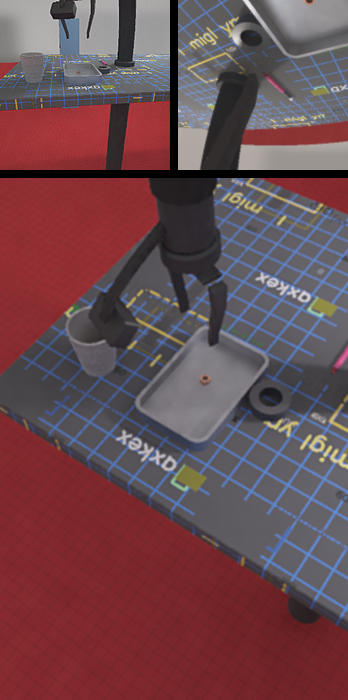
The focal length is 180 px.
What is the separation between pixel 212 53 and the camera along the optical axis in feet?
1.039

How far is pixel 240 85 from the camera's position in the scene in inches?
13.99

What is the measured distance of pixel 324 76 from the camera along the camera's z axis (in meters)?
0.313

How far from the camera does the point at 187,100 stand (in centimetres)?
56.4

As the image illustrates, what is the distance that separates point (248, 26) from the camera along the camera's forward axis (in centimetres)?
21.9
